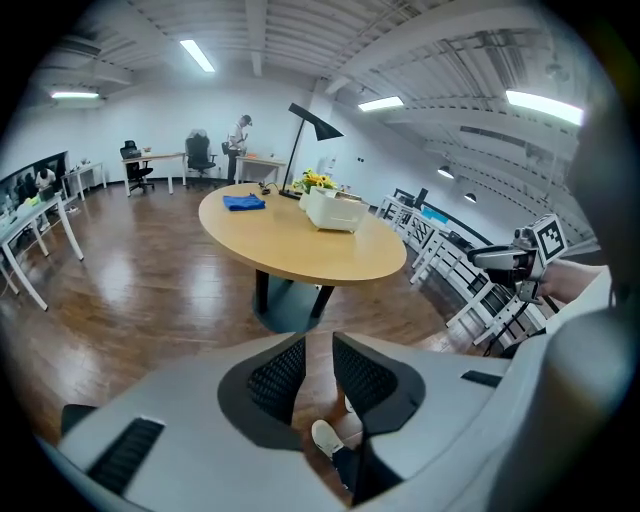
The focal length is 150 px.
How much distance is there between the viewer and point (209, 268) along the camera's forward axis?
1.091 meters

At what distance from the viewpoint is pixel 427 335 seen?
1.060 metres

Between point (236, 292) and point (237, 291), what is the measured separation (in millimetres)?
11

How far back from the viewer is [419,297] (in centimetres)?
145.5

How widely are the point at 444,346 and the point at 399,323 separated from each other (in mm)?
495

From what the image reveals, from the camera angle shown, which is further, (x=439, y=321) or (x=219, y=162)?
(x=219, y=162)

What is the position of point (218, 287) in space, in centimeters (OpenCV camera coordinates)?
(-76.0, 25.6, 98.2)

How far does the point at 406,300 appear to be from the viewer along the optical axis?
54.19 inches

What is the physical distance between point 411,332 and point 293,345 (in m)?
1.390

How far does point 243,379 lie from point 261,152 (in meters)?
3.866

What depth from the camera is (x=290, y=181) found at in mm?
3427

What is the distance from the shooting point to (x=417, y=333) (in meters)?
1.067

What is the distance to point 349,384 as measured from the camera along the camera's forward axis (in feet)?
0.279

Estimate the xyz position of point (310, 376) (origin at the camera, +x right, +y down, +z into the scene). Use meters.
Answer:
(-0.057, 0.675, 0.688)

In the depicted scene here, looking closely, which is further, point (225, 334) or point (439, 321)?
point (439, 321)

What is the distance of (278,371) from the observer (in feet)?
0.227

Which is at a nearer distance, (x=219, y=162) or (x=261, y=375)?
(x=261, y=375)
